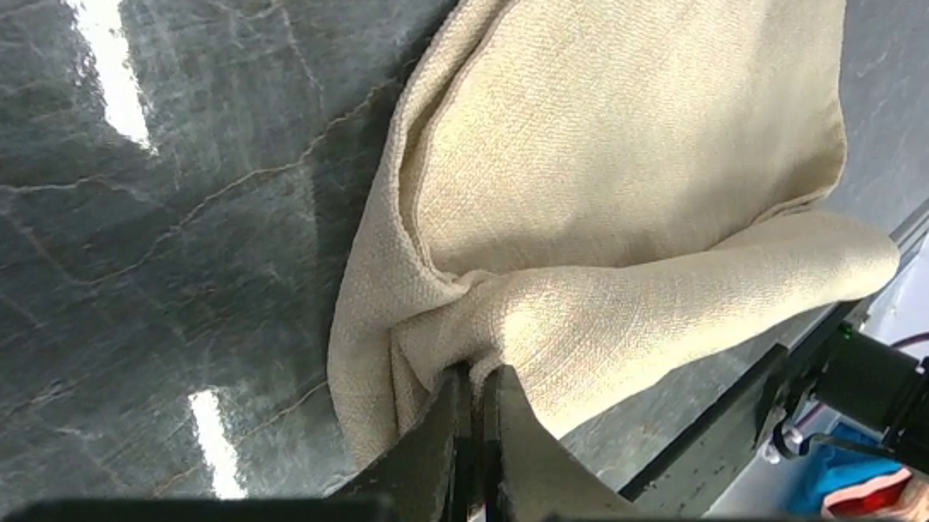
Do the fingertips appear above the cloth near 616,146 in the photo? No.
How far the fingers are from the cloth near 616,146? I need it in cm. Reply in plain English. Roughly 7.7 centimetres.
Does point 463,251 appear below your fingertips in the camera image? No.
